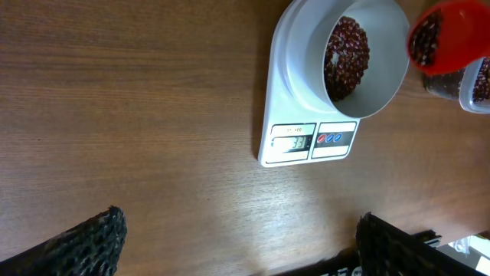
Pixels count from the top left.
After a 0.11 meters push forward along its pointing axis, is the end effector still shy of the scoop at pixel (463, 38)? (yes/no)

yes

Is the scale at pixel (308, 131) right of the gripper or left of it?

right

gripper to the bowl at pixel (378, 14): go left or go right?

right

If I want the fingers aimed exactly at the scoop at pixel (463, 38), how do I shift them without going forward (m)?

0.177 right, then 0.057 up

The scale at pixel (308, 131) — how far ahead of the fingertips along the approach axis (m)?

0.229

how far forward along the tool axis is the bowl at pixel (378, 14) relative to the finger tips
Give it in m.

0.222

